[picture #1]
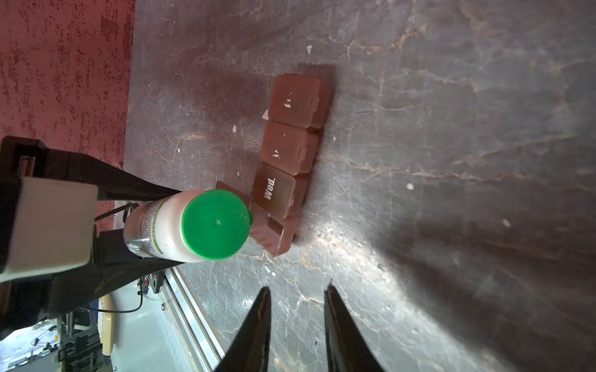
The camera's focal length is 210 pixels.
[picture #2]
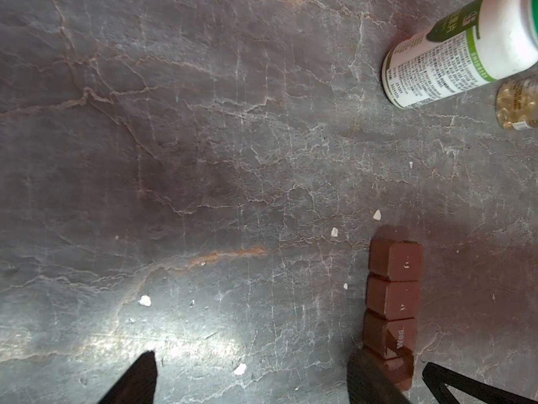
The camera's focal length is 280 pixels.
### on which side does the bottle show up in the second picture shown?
Right

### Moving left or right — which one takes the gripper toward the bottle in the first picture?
Left

